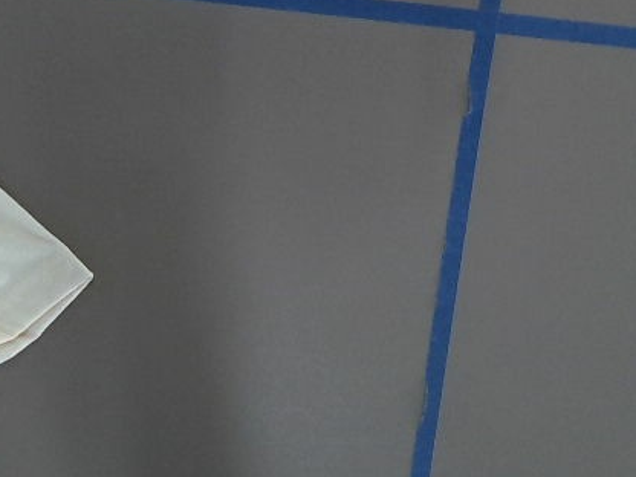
how far is it the point at (63, 373) to the point at (217, 330)
I need it in cm. Format: JSON
=> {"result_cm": 8.3}
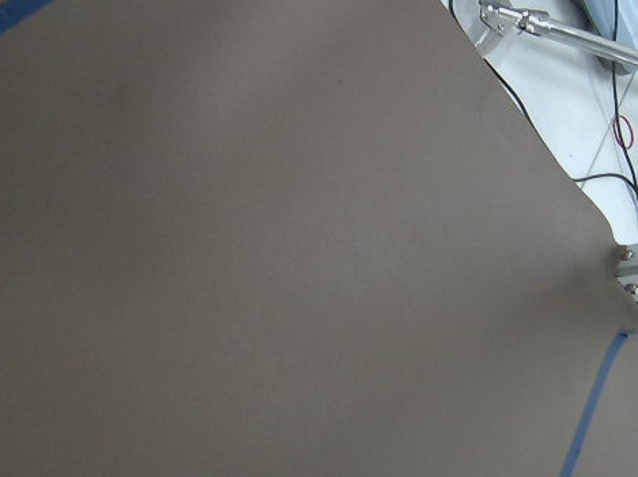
how far is it the point at (612, 458) to the point at (411, 473)
I need it in cm. Format: JSON
=> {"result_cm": 18.7}
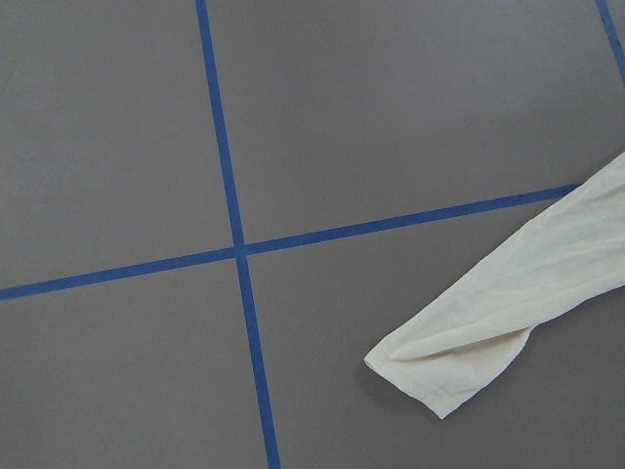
how far is it the point at (529, 141) to the cuffs at (430, 387)
I need it in cm. Format: JSON
=> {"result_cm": 24.7}
